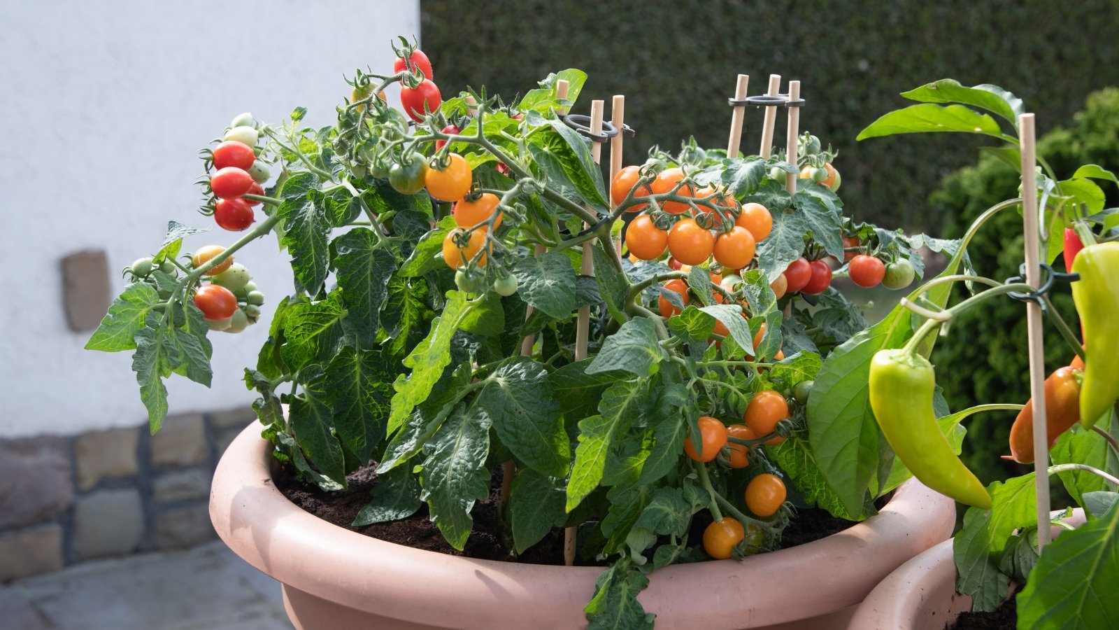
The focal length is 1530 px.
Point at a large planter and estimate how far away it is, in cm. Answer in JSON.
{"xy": [546, 591], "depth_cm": 91.8}
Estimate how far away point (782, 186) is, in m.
1.05
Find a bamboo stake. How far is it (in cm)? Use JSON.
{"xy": [583, 320], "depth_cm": 99.3}
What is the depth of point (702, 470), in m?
0.97
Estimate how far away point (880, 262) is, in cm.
110.8
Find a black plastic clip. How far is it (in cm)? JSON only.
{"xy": [766, 101], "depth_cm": 113.0}
